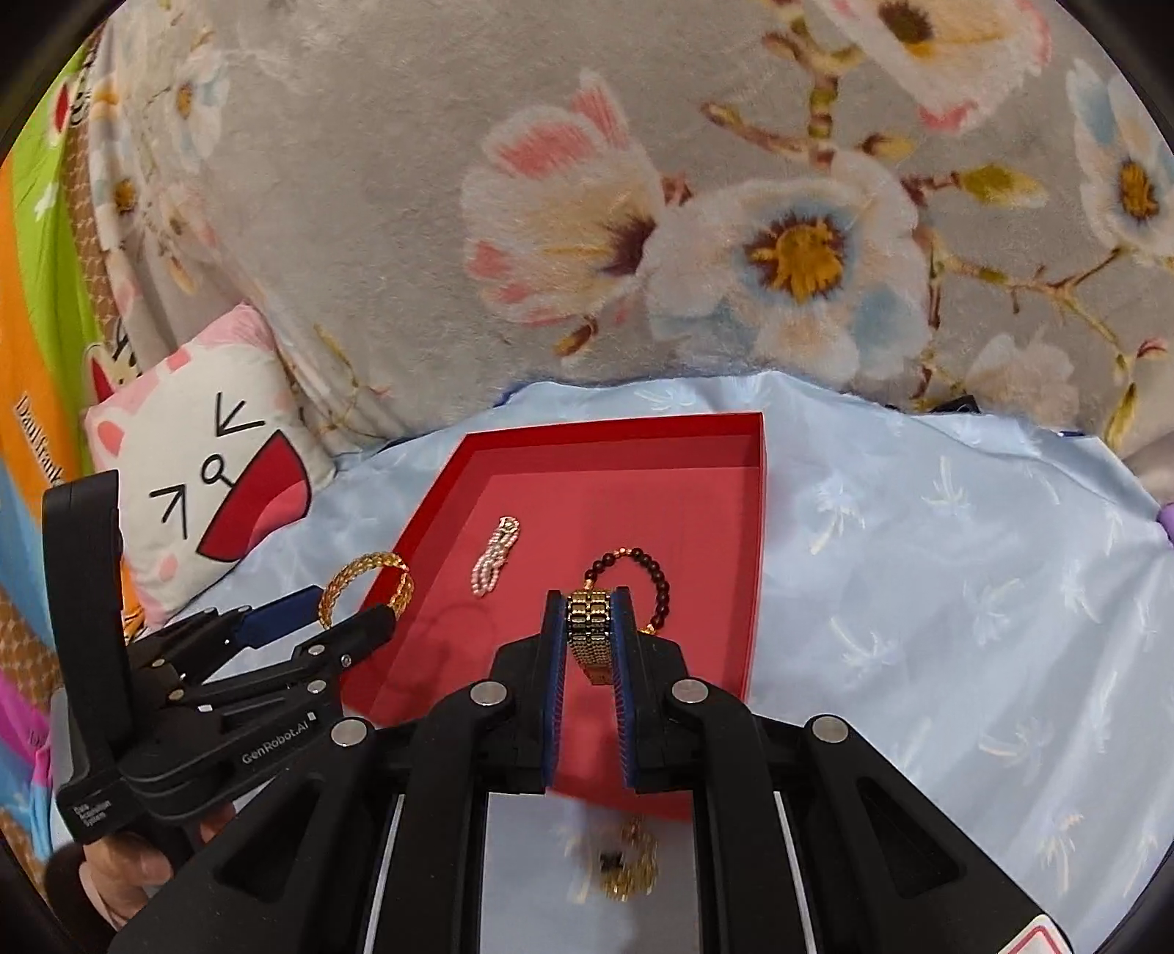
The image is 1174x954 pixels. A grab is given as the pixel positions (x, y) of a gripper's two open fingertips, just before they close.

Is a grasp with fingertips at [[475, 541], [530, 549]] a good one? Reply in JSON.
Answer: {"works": true}

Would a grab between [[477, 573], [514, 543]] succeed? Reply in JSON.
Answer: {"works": false, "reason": "slips"}

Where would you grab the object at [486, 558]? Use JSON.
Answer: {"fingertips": [[470, 545], [522, 575]]}

